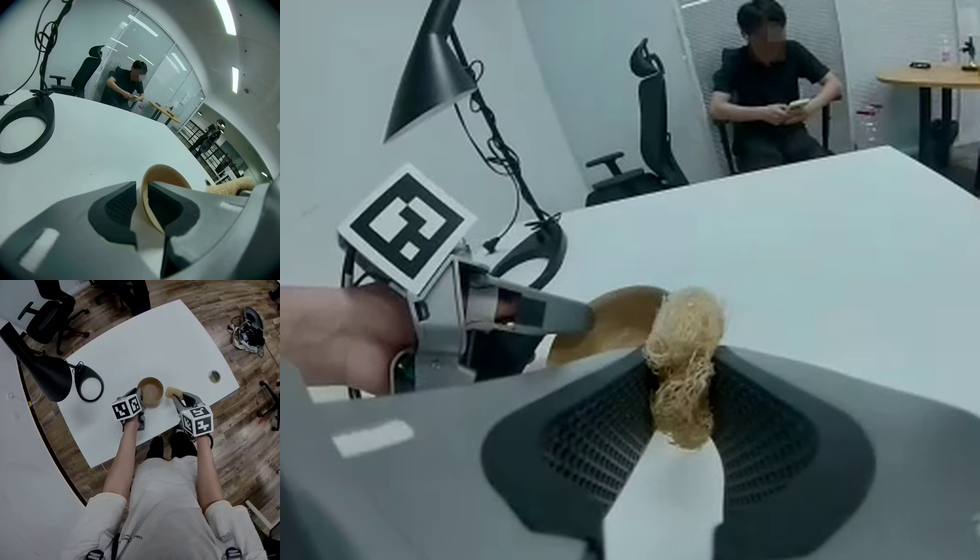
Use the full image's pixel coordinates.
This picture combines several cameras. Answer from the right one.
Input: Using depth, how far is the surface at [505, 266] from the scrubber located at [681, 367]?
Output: 468 mm.
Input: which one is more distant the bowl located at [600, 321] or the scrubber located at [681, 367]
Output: The bowl.
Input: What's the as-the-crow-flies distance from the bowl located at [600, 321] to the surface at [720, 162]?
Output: 1964 mm.
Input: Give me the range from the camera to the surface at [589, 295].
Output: 370 mm.
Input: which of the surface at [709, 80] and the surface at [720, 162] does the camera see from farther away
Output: The surface at [720, 162].
